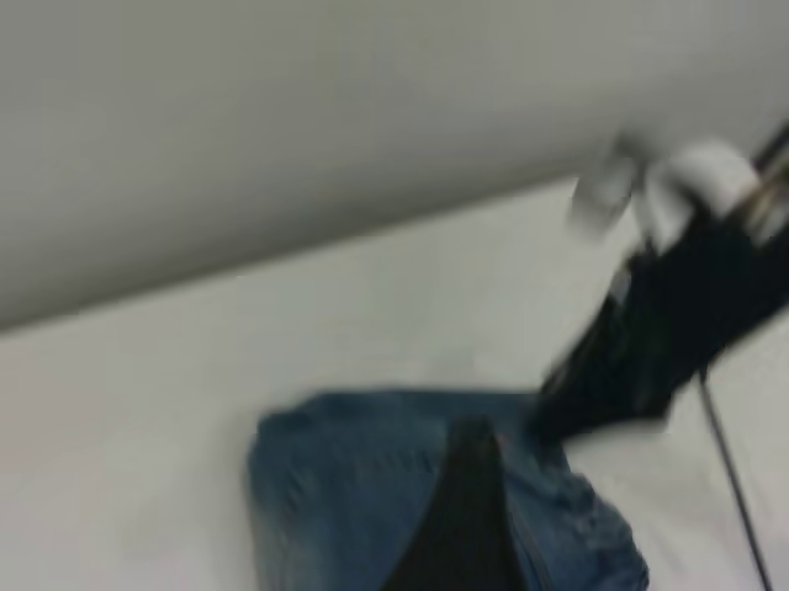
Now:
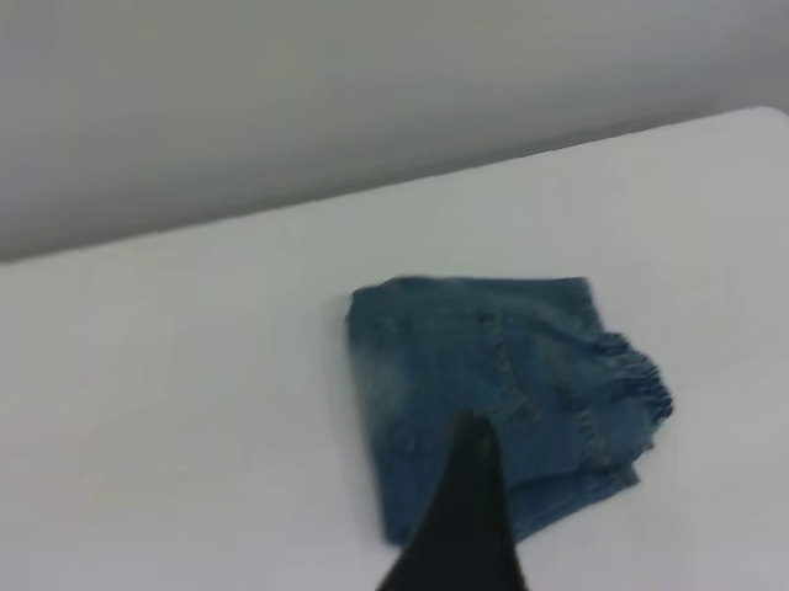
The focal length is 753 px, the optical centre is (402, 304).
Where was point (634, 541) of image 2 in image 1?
out of view
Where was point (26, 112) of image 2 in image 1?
out of view
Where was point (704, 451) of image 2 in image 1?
out of view
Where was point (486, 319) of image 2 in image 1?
[433, 466]
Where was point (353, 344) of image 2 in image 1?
[255, 501]
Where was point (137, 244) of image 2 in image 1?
out of view
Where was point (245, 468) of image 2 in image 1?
out of view
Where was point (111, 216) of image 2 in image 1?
out of view
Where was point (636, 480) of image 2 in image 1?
out of view
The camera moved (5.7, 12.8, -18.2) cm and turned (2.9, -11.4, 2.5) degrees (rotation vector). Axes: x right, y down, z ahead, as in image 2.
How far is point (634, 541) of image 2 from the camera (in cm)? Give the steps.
In image 1: out of view, so can't triangulate
Estimated depth: about 63.8 cm
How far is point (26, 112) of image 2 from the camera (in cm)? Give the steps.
In image 1: out of view, so can't triangulate
Estimated depth: about 71.3 cm
